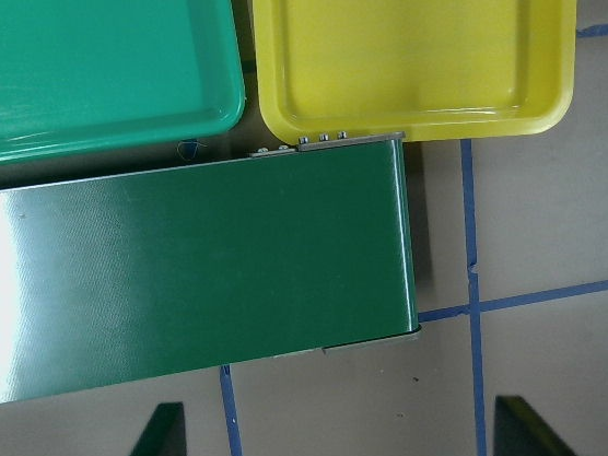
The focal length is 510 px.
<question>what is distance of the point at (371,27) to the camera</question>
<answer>Approx. 41.9 cm.</answer>
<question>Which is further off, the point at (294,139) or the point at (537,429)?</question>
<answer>The point at (294,139).</answer>
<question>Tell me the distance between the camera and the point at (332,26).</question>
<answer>Approx. 41.4 cm.</answer>
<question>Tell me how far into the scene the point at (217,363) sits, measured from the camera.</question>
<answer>Approx. 37.8 cm.</answer>
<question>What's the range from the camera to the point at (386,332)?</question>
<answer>Approx. 39.2 cm.</answer>
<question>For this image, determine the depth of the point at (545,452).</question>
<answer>Approx. 11.6 cm.</answer>
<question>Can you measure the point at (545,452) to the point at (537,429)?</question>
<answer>Approx. 1.0 cm.</answer>
